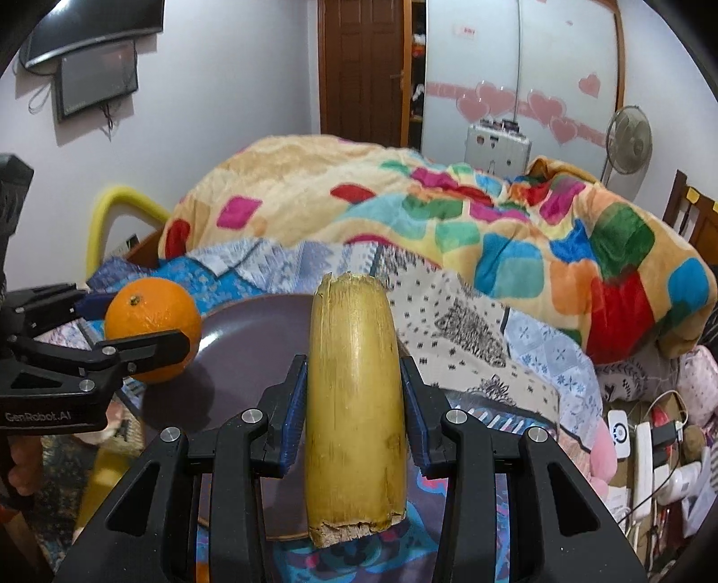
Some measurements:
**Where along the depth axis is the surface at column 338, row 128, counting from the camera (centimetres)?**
230.3 cm

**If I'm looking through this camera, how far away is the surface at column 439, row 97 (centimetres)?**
141.0 cm

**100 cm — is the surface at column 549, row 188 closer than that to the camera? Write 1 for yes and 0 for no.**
1

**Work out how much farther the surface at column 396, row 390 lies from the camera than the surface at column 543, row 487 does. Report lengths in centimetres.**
5.3 cm

